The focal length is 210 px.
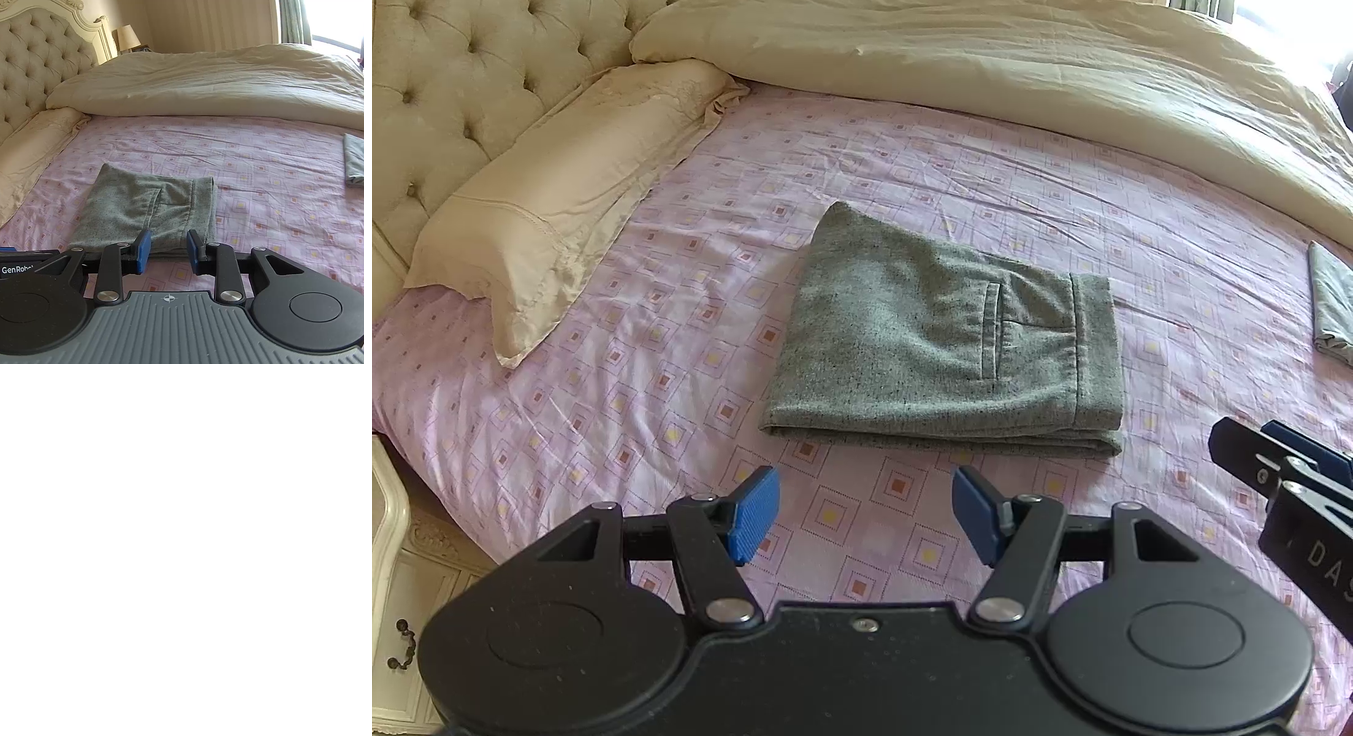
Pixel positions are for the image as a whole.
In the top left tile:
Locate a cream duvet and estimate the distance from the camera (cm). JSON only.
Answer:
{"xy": [213, 90], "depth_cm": 74.1}

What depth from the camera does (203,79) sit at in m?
0.854

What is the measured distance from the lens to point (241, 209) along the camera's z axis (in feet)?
1.355

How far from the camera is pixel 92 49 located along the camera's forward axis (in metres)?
1.208

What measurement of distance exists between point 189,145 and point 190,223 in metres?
0.314

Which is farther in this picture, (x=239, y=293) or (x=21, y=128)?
(x=21, y=128)

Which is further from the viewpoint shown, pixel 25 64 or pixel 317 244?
pixel 25 64

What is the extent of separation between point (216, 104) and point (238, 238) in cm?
50.2

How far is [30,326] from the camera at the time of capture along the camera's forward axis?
0.034m

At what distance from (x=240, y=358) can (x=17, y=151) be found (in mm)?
874

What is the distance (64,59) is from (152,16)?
1.501m

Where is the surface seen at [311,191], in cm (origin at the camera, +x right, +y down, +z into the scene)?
(30.3, 2.0, 41.8)

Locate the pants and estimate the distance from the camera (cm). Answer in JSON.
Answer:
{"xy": [143, 207], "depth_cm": 39.8}

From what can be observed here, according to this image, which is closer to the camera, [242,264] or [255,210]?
[242,264]

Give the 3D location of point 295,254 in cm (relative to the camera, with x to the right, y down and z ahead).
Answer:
(20.8, 12.9, 32.1)

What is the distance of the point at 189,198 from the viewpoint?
0.398 meters

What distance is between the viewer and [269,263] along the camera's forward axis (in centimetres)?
7.6

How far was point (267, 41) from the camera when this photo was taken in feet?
5.073

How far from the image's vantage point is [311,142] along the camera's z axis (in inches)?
21.35
